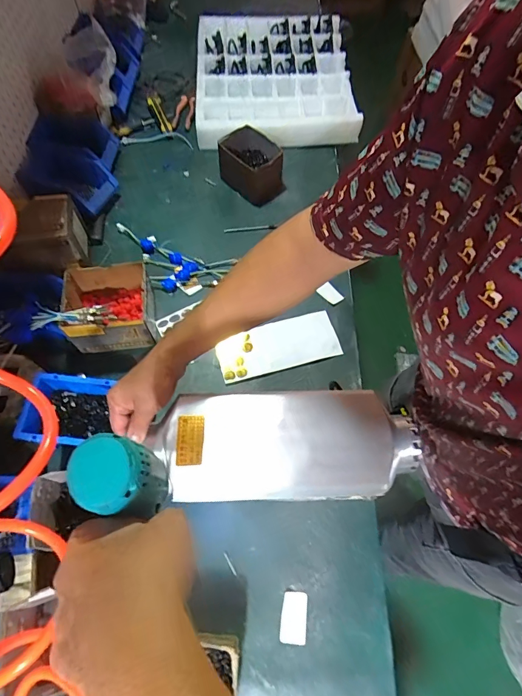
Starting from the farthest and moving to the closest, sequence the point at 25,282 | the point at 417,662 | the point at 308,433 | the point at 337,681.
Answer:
1. the point at 417,662
2. the point at 25,282
3. the point at 337,681
4. the point at 308,433

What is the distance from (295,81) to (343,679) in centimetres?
137.3

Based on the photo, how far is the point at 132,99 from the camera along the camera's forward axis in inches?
43.45

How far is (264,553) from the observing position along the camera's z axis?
62.0cm

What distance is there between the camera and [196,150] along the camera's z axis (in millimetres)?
1053

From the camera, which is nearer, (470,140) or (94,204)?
(470,140)

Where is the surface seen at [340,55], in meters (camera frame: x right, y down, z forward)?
(0.246, -0.901, 1.182)

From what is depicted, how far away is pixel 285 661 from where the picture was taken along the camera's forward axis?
1.831 feet

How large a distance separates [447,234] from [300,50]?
1.265 m

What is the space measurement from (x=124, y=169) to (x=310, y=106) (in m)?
0.549

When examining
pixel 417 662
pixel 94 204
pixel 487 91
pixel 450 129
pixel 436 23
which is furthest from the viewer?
pixel 436 23

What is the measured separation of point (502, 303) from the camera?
0.224 meters

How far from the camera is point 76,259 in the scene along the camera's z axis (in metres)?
0.802

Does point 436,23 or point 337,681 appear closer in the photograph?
point 337,681

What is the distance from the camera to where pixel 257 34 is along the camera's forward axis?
122.1cm

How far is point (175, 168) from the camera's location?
101.2 centimetres

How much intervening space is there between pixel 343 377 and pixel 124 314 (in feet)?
1.506

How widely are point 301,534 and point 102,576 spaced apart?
0.493 m

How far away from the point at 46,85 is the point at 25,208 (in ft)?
1.217

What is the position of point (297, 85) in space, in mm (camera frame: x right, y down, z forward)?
(106, -759, 1109)

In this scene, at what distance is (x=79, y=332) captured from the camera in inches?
26.96

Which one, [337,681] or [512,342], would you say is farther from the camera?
[337,681]

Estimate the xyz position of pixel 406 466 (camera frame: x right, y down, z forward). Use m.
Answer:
(0.204, 0.166, 0.539)
